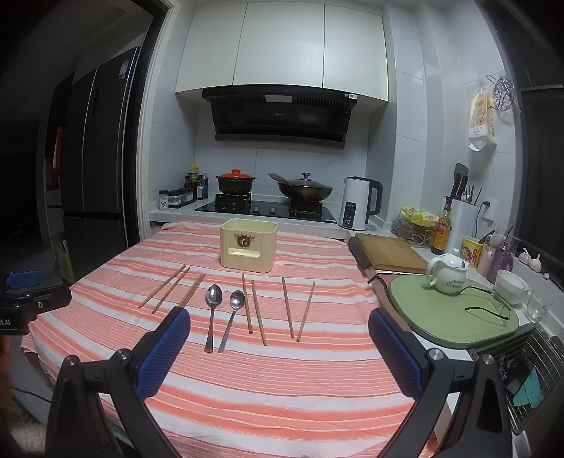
the cream utensil holder located at (248, 245) distance to camera (mm): 610
the spot at pixel (196, 179) camera distance (mm): 1380
larger camera distance the green mat located at (454, 313) or the wooden cutting board located at (391, 253): wooden cutting board
the spot at pixel (162, 120) distance from lens (mm): 953
the white teapot located at (447, 274) range from camera (mm): 392
measured depth of the kettle located at (359, 208) (mm): 914
